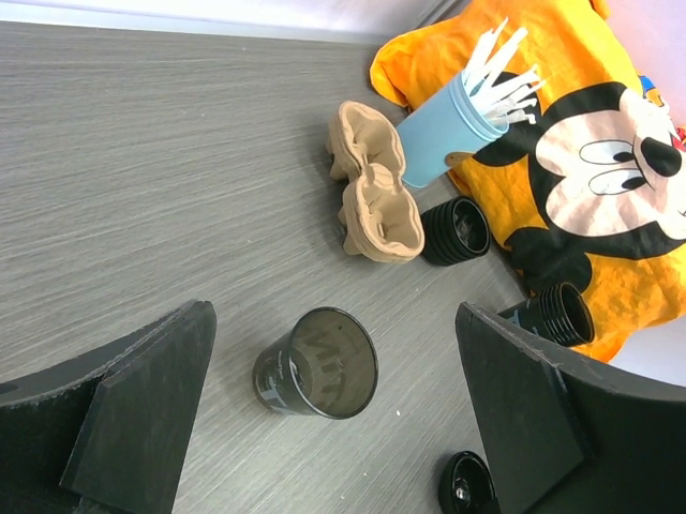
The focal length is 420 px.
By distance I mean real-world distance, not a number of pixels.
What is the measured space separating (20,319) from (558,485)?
0.345 metres

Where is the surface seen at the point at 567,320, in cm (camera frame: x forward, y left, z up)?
(55.4, -29.6, -8.2)

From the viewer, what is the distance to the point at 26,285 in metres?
0.305

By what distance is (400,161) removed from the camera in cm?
56.1

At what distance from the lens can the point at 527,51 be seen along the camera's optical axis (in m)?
0.641

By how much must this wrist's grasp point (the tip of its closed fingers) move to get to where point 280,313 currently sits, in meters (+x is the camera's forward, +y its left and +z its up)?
(0.281, 0.062, -0.037)

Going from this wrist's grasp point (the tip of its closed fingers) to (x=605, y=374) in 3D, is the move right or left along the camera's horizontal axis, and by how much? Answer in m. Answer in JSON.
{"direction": "right", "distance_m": 0.055}

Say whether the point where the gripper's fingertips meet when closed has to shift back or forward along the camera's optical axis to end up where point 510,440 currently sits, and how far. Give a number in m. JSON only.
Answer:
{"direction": "back", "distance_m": 0.045}

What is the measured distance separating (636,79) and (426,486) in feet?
2.072

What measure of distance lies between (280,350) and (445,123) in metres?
0.409

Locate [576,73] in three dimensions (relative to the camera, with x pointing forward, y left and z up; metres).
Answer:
(0.622, -0.347, 0.278)

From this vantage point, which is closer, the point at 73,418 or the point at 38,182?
the point at 73,418

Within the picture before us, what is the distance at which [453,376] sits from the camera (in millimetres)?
559

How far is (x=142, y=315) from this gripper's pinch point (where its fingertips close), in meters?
0.258

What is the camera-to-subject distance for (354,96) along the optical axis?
26.42 inches

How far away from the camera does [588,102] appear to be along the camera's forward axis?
2.041ft

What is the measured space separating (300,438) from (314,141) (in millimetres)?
371

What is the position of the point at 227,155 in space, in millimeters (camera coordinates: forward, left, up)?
(467, 129, 115)

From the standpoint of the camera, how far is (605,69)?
599mm

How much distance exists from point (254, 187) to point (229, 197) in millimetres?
36

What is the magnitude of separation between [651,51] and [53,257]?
0.866 metres

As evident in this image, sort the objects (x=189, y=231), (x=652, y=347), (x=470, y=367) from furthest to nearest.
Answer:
(x=652, y=347), (x=189, y=231), (x=470, y=367)

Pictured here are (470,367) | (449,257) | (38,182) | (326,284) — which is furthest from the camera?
(449,257)

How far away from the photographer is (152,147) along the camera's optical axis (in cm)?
41.3

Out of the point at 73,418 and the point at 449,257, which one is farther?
the point at 449,257

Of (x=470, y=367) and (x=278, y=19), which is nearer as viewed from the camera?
(x=470, y=367)

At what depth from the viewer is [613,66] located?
60.1cm
